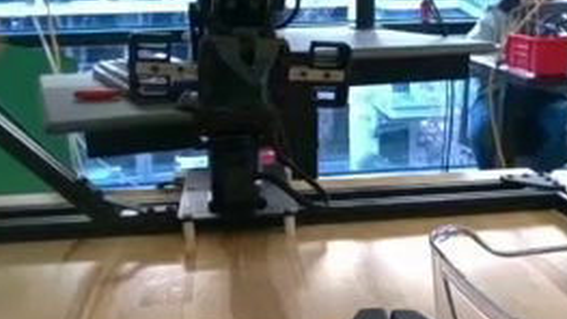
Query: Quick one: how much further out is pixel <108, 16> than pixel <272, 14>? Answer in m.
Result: 2.96 m
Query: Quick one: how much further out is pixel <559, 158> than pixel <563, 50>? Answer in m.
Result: 0.57 m
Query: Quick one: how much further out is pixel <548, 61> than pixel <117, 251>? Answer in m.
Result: 1.78 m
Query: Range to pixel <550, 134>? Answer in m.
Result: 3.02 m
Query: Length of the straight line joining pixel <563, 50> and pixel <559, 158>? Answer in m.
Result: 0.72 m
